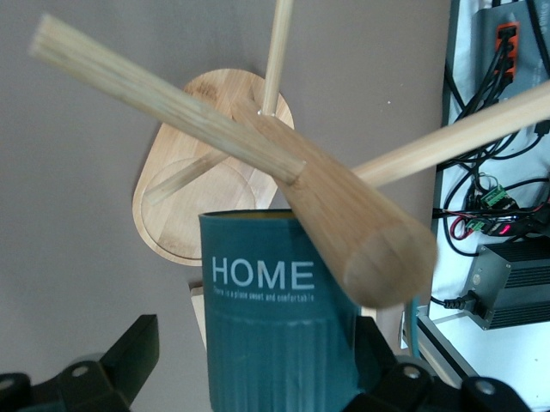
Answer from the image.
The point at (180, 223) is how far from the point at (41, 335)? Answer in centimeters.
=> 21.9 centimeters
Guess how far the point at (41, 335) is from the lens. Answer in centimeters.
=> 38.7 centimeters
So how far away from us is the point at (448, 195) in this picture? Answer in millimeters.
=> 447 millimeters
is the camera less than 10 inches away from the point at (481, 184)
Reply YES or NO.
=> NO
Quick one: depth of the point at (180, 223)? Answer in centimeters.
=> 36.0 centimeters
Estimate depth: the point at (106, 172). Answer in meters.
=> 0.332 meters
